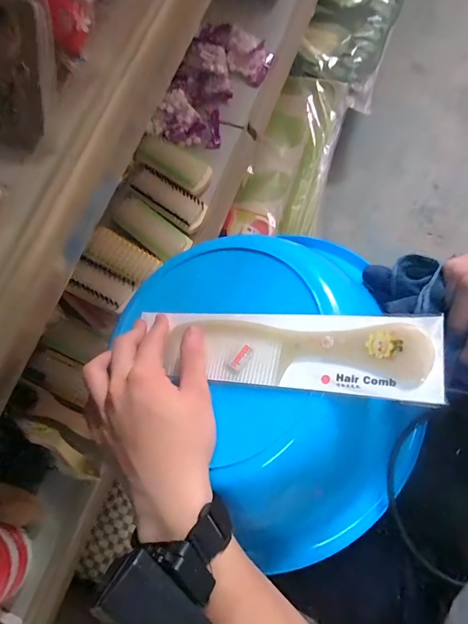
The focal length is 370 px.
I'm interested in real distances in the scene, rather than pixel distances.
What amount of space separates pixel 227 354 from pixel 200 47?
602 millimetres

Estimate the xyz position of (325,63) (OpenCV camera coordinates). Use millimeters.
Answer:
(268, -722, 1079)

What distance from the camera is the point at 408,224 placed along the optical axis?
1.139 meters

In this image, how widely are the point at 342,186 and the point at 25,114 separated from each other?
1.047 m

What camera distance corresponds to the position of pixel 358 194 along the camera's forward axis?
1.148m

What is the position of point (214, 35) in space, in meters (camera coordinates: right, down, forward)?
(-0.035, -0.485, 0.657)

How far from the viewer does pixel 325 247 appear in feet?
1.412

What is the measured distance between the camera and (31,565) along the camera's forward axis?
1.479ft

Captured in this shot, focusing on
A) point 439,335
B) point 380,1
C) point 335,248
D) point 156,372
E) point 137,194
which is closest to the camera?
point 439,335

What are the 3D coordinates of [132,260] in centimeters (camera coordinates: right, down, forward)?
(-14.7, -7.4, 53.4)

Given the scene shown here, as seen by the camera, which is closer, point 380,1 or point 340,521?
point 340,521

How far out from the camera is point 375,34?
1.099 metres

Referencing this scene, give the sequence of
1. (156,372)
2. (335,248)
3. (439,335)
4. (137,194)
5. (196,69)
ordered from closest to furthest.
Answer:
(439,335), (156,372), (335,248), (137,194), (196,69)

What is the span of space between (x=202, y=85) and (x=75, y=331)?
46.4cm

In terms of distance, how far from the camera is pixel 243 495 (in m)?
0.286

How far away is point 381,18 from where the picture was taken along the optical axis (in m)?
1.130

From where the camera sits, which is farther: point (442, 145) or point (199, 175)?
point (442, 145)

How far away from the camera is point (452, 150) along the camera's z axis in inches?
46.19

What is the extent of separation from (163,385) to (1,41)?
241 mm

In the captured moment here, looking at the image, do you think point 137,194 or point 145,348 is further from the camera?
point 137,194

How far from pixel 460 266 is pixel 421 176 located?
1041mm

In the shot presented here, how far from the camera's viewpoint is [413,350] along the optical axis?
0.248 m

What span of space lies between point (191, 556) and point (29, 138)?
28.1 centimetres
